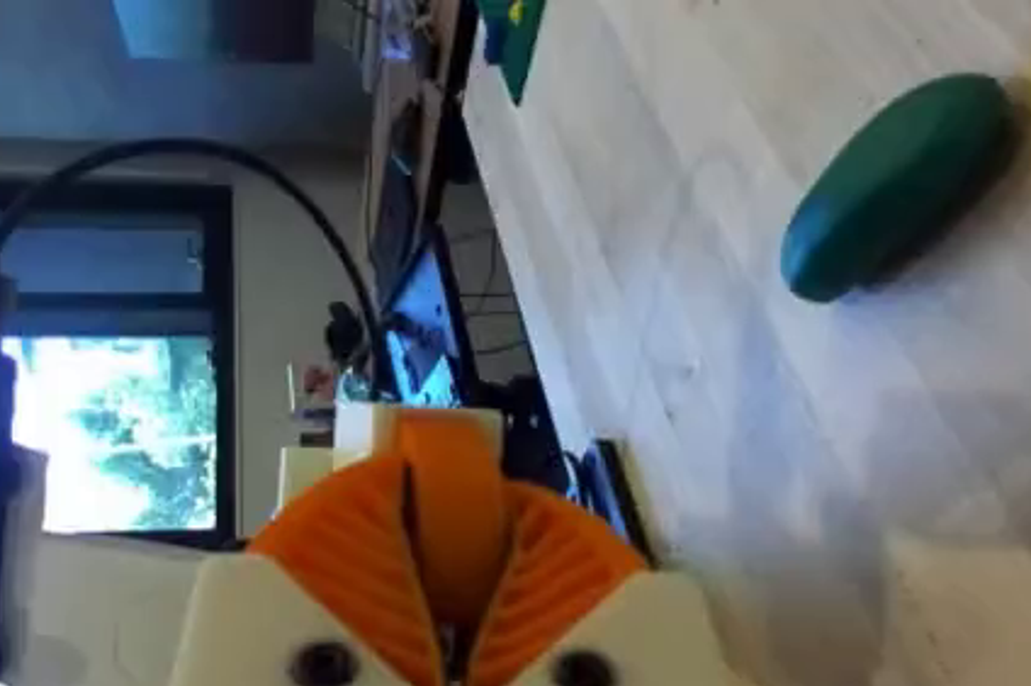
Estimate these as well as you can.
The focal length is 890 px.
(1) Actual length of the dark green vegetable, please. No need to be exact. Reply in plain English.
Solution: That's around 3 inches.
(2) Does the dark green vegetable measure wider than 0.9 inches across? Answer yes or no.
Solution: Yes
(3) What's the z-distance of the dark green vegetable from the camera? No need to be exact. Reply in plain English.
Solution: Estimated at 10 inches.
